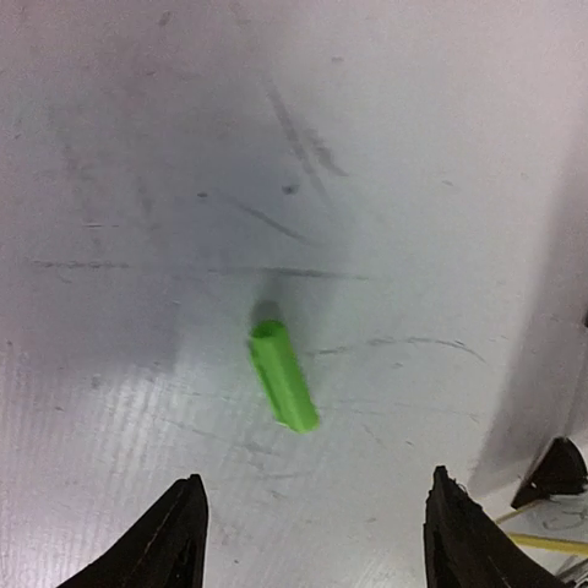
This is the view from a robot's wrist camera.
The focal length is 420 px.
Would you say the green cap is wider than 2.6 centimetres?
Answer:
no
